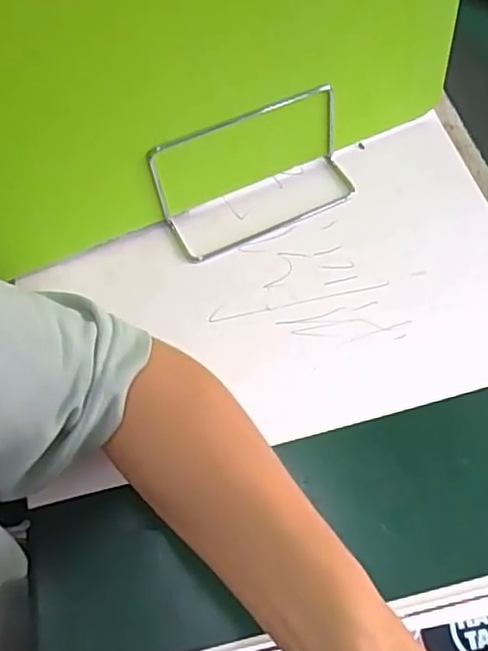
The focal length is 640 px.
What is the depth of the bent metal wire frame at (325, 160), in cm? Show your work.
Endpoints: (159, 207), (335, 142)
Real size: about 14.1 cm
Apparent size = sqrt((335 - 159)^2 + (207 - 142)^2) = 188 px
Distance from the camera = focal length * real size / apparent size = 640 * 14.1 / 188 = 48.0 cm
